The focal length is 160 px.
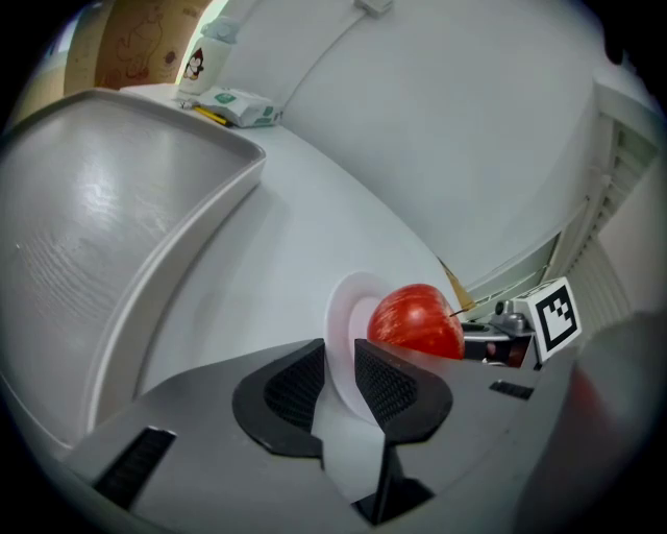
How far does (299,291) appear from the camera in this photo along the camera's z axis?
0.409ft

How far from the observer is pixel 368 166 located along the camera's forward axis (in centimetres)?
51.4

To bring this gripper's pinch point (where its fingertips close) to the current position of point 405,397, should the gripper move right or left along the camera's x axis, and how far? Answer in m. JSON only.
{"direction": "right", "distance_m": 0.021}

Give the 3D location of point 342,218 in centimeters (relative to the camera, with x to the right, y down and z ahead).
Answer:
(1.2, -7.5, 24.4)

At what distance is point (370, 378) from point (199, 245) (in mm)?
133

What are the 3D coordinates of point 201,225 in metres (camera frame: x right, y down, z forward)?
(-0.077, -0.023, 0.074)

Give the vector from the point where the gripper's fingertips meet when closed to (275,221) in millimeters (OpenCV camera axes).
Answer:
(-66, -97, 36)

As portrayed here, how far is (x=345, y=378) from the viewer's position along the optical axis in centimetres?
11.1

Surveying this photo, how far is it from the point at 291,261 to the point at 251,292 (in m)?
0.046

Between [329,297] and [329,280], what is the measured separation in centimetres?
2.1

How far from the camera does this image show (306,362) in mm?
76

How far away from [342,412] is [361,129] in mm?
651

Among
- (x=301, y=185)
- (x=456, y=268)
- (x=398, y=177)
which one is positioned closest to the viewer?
(x=301, y=185)

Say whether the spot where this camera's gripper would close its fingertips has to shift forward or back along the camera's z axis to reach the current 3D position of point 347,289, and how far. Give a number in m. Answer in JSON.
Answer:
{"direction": "forward", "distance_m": 0.046}

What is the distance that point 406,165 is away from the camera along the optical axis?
0.504 metres

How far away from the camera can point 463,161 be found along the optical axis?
1.512 feet

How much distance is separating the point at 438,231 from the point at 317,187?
76.3cm

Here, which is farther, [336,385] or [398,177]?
[398,177]

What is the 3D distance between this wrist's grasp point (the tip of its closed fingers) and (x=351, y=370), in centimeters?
3.7

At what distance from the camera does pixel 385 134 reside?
1.395ft

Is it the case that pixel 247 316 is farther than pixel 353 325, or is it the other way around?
pixel 353 325

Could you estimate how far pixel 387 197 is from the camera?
611mm

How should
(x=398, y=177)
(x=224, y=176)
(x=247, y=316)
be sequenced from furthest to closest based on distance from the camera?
(x=398, y=177) > (x=224, y=176) > (x=247, y=316)

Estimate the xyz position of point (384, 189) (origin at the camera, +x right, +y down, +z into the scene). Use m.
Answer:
(0.197, -0.308, 0.582)

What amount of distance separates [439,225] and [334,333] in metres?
0.842

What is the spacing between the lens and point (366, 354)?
0.085m
